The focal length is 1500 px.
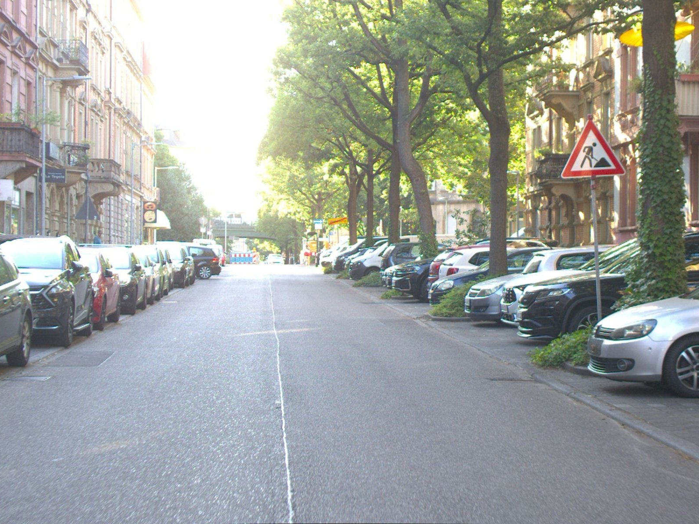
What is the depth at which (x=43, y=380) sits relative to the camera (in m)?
16.2

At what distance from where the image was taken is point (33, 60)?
1980 inches

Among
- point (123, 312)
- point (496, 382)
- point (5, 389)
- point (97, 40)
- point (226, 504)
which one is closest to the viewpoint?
point (226, 504)

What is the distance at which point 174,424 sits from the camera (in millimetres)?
12183

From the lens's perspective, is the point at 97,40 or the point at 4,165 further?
the point at 97,40

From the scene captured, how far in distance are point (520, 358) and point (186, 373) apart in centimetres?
502

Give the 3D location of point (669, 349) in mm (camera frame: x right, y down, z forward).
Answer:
(3112, 846, 14605)

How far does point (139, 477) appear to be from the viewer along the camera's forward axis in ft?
31.0

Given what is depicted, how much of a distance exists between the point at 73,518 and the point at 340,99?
1917 inches

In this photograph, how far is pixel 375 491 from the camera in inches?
351

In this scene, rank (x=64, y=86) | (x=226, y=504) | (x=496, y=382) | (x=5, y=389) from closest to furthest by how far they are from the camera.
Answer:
(x=226, y=504), (x=5, y=389), (x=496, y=382), (x=64, y=86)

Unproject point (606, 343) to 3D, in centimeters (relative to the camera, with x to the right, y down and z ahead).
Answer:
(262, 82, 1528)

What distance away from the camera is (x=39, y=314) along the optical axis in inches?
721

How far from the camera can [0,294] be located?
16.1 meters

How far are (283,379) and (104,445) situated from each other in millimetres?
5196

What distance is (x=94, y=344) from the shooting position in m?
21.9

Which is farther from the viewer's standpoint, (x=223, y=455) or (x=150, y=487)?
(x=223, y=455)

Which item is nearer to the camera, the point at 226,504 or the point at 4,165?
the point at 226,504

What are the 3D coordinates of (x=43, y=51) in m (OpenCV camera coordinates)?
(-10.68, -7.30, 52.13)

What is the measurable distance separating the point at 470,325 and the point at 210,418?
52.4 feet

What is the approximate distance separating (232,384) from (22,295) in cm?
292

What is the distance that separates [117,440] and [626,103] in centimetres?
4136

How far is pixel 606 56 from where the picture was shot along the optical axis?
53600mm
